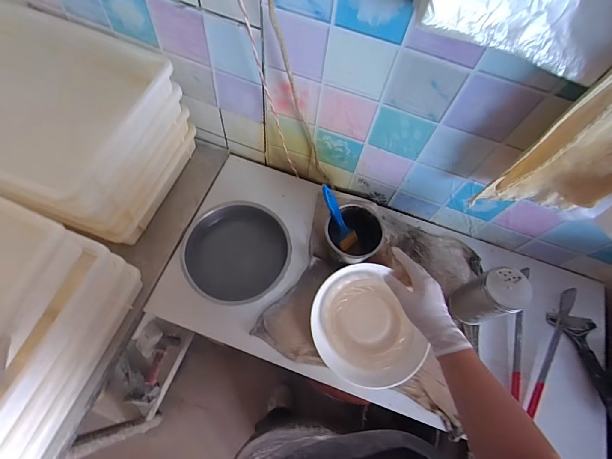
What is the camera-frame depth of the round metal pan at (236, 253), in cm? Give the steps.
Opposite edges: (180, 254), (291, 254)
Actual size parallel to the image plane ≈ 21.8 cm
Apparent size = 291 − 180 = 111 px
Focal length ≈ 330 px
Depth = focal length × actual size / apparent size = 330 × 21.8 / 111 = 64.8 cm
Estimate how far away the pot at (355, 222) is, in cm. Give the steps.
Opposite edges: (354, 203), (354, 263)
Actual size parallel to the image plane ≈ 12.3 cm
Apparent size = 263 − 203 = 60 px
Depth = focal length × actual size / apparent size = 330 × 12.3 / 60 = 67.7 cm
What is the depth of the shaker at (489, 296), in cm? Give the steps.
Opposite edges: (448, 309), (530, 284)
Actual size parallel to the image plane ≈ 15.4 cm
Apparent size = √((530 − 448)² + (309 − 284)²) = 86 px
Depth = focal length × actual size / apparent size = 330 × 15.4 / 86 = 59.1 cm
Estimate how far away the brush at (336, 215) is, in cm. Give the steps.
Opposite edges: (324, 183), (346, 252)
Actual size parallel to the image plane ≈ 14.2 cm
Apparent size = √((346 − 324)² + (252 − 183)²) = 72 px
Depth = focal length × actual size / apparent size = 330 × 14.2 / 72 = 65.1 cm
